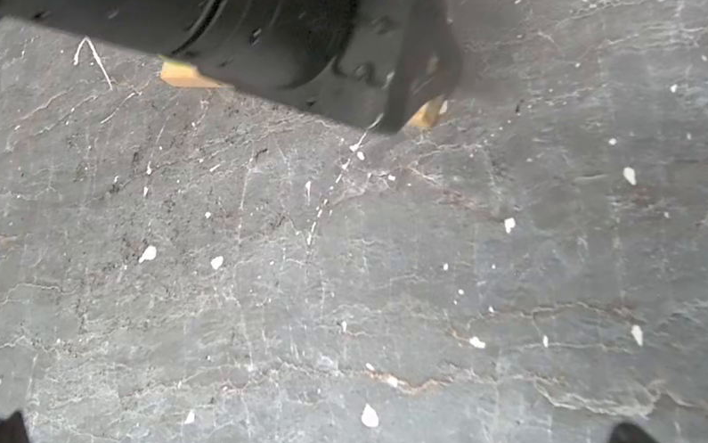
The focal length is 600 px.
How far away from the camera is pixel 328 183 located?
0.309m

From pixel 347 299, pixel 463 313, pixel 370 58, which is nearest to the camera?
pixel 370 58

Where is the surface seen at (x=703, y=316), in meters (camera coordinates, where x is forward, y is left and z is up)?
(0.229, -0.122, -0.029)

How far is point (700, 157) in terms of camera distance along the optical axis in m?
0.238

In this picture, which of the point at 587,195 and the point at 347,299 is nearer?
the point at 587,195

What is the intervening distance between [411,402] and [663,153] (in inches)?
5.46

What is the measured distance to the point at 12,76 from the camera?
1.539ft

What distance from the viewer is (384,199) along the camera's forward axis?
293 millimetres

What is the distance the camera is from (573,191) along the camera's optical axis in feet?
0.838

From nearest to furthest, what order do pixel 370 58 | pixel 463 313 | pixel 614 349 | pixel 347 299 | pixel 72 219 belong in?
pixel 370 58 < pixel 614 349 < pixel 463 313 < pixel 347 299 < pixel 72 219

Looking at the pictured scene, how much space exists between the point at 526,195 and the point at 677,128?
6.3 centimetres

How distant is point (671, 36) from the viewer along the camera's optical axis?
0.821ft

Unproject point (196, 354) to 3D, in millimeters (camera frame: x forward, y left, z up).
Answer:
(321, 83, -62)

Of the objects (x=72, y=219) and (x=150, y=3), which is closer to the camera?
(x=150, y=3)

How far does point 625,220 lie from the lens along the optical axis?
0.245 m

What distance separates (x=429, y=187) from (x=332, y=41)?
104 millimetres

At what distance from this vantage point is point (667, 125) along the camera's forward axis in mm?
245

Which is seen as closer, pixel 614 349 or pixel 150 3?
pixel 150 3

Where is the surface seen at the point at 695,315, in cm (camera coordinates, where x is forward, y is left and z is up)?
(23.0, -12.0, -2.9)

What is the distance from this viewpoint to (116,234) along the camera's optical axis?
14.50 inches

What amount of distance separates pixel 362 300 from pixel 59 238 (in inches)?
8.87

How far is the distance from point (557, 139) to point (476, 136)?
0.036 m

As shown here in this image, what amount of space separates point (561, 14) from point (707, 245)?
0.110 metres
